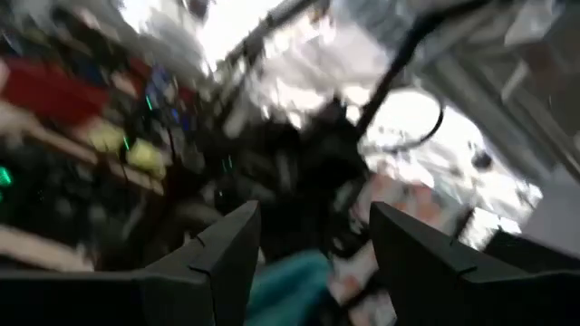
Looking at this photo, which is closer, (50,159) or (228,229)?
(228,229)

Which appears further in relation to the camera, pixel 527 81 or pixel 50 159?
pixel 527 81

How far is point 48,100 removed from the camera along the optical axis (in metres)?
1.62

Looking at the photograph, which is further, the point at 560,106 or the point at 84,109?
the point at 560,106

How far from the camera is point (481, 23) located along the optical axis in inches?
88.62

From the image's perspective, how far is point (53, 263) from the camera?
2.284 feet

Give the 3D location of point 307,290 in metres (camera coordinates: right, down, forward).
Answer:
(0.013, 0.104, 0.243)

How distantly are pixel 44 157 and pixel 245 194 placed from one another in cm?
167.8

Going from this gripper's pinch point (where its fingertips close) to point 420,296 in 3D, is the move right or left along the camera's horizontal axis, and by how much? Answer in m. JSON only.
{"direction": "right", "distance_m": 0.022}

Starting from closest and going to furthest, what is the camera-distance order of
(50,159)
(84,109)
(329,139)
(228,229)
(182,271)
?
(182,271) → (228,229) → (329,139) → (50,159) → (84,109)

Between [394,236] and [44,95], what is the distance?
210.7cm

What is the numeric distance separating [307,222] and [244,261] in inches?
8.44

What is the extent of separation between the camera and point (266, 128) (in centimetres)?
43.5

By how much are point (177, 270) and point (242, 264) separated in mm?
25

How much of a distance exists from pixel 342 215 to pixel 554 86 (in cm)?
249.3

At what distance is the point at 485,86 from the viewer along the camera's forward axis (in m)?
2.55

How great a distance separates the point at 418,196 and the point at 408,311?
2449mm

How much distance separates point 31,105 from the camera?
159.5 centimetres

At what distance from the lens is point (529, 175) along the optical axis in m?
2.90

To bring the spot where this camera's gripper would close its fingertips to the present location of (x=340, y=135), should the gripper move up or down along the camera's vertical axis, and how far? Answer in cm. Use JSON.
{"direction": "up", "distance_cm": 5.5}

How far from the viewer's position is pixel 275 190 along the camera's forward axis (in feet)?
0.98

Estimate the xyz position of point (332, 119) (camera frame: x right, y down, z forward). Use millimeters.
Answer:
(50, -58, 365)

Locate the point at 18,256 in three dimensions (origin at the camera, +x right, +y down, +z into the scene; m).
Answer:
(-0.617, 0.206, 0.656)

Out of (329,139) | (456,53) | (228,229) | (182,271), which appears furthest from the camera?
(456,53)

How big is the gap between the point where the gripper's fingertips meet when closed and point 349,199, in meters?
0.23

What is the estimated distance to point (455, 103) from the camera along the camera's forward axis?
102.26 inches

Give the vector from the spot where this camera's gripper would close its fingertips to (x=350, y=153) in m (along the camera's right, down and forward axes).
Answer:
(0.054, -0.032, 0.213)
